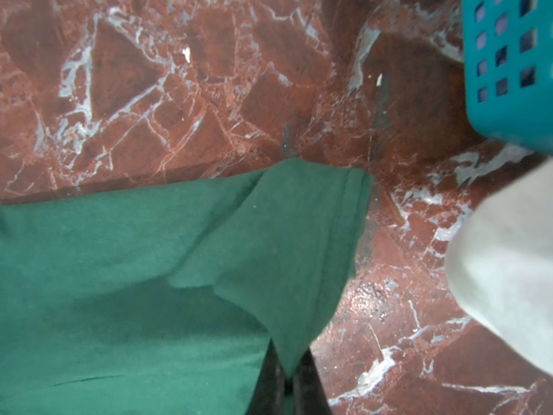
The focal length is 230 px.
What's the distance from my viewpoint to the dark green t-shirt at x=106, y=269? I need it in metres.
approximately 0.143 metres
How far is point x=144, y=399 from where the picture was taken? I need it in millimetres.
approximately 153 millimetres
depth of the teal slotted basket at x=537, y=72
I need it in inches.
approximately 2.9 inches
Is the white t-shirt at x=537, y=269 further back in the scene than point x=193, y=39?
no
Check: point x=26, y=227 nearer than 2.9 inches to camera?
no
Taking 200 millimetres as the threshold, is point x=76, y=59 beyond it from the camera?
no
